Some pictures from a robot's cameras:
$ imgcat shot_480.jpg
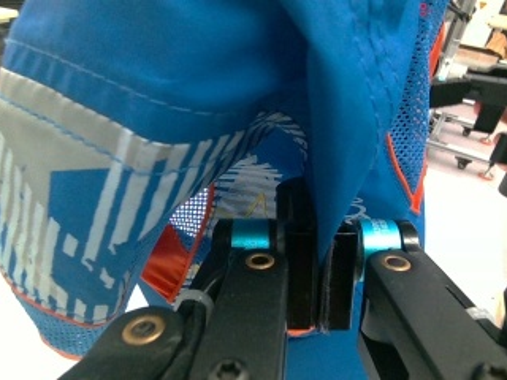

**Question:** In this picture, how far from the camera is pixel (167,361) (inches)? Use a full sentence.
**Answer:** Pixel (167,361) appears at a camera distance of 2.0 in.

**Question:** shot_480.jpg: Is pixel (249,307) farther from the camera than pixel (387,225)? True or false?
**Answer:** False.

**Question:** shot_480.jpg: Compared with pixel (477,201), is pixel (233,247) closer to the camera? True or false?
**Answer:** True.

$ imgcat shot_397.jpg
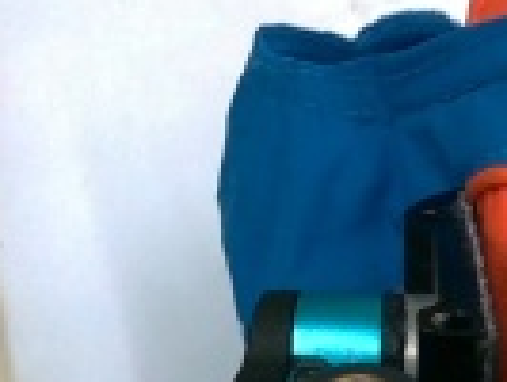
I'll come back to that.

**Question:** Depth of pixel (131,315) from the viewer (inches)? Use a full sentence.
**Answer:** Pixel (131,315) sits 8.7 in from the camera.

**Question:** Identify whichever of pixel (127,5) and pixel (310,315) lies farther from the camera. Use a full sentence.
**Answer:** Between pixel (127,5) and pixel (310,315), the more distant from the lens is pixel (127,5).

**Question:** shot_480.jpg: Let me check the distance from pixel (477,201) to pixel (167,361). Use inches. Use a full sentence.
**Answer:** Pixel (477,201) and pixel (167,361) are 75.5 in apart.

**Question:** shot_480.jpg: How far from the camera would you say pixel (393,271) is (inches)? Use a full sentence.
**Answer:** Pixel (393,271) appears at a camera distance of 2.7 in.

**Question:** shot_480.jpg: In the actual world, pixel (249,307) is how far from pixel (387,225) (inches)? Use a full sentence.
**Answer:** Between pixel (249,307) and pixel (387,225), the distance is 1.7 in.

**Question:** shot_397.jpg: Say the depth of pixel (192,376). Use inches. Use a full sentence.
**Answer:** Pixel (192,376) is at a depth of 8.1 in.

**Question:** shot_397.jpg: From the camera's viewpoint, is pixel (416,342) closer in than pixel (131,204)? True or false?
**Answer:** True.

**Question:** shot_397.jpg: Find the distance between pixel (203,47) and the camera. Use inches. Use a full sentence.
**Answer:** Pixel (203,47) appears at a camera distance of 11.9 in.

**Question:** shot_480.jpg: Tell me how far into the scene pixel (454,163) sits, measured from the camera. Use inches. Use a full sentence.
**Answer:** The distance from the camera to pixel (454,163) is 74.9 in.

